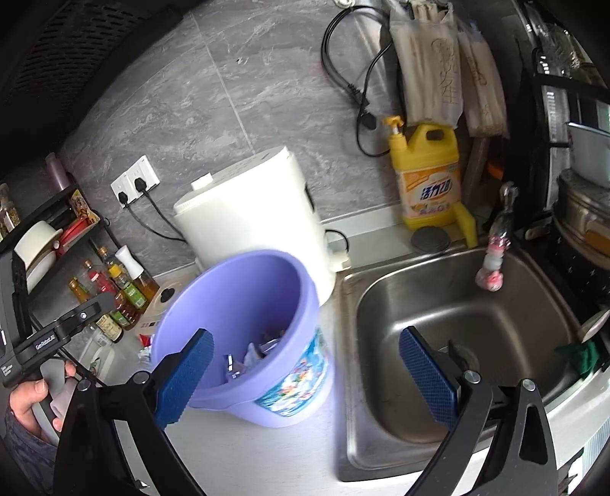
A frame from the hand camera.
> Who is nearer to the camera, the spot at pixel (236, 226) or the spot at pixel (354, 195)?
spot at pixel (236, 226)
> Who is nearer to the camera, the spot at pixel (277, 364) or the spot at pixel (479, 311)?
spot at pixel (277, 364)
> Who is nearer to the camera, the spot at pixel (307, 441) or the spot at pixel (259, 334)?
spot at pixel (307, 441)
> Along the viewing direction, how far away is the spot at pixel (389, 308) (cm)?
43.7
> Can you estimate how far the spot at pixel (259, 334) is from the spot at pixel (307, 441) (cm)?
18.0
> Let me check the distance from the spot at pixel (236, 226) to the spot at pixel (389, 308). Measure in cm.
32.3
> From the spot at pixel (354, 195), how far is the spot at pixel (277, 364) (cm)?
43.0
